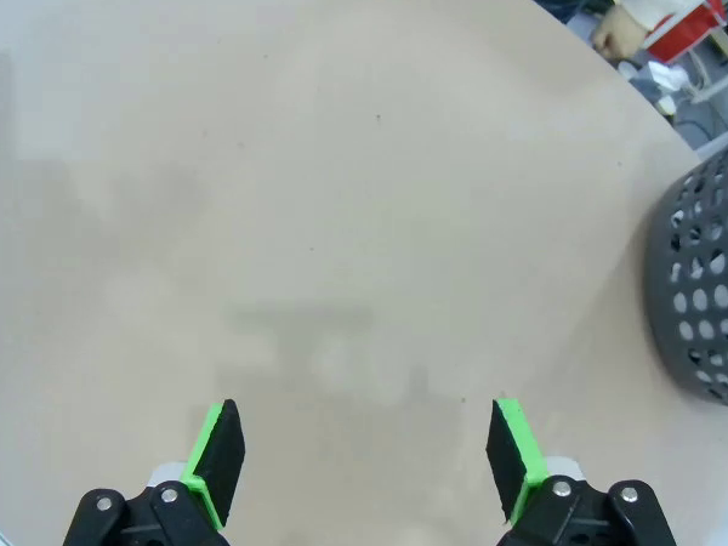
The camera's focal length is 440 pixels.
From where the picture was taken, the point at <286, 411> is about 23.4 centimetres away.
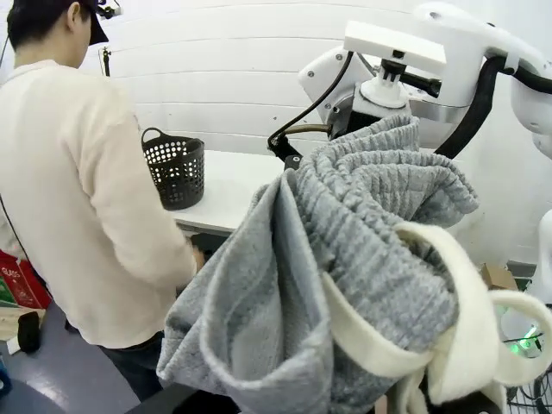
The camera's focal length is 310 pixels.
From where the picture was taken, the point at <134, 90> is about 176.7 centimetres away.
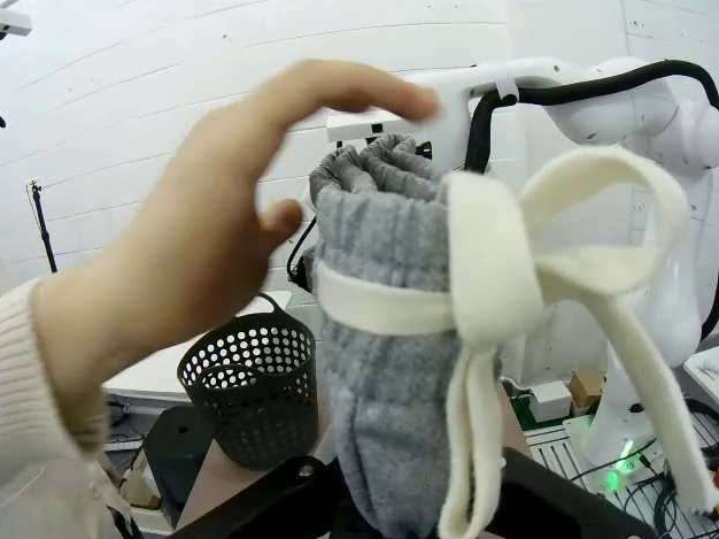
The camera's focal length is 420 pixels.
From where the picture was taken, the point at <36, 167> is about 164.0 centimetres away.
